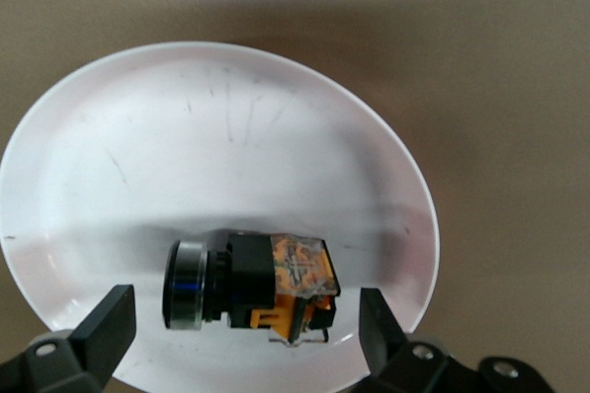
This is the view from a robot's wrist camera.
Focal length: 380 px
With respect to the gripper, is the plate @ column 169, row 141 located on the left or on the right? Left.
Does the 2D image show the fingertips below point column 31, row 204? Yes.
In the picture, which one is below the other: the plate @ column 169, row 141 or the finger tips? The finger tips.
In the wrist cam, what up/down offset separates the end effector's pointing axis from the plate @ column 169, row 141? Up 6.7 centimeters.
